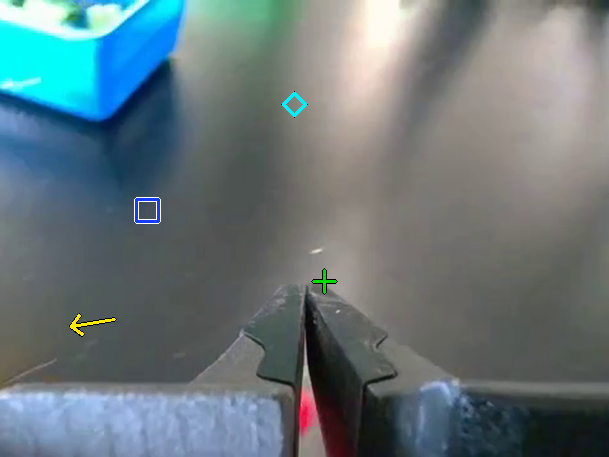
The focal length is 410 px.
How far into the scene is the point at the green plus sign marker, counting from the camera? 7.2 inches
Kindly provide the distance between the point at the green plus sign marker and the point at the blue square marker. 3.4 inches
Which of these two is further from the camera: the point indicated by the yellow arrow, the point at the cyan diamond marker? The point at the cyan diamond marker
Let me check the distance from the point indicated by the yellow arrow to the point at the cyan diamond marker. 7.1 inches
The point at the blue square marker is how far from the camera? 7.3 inches
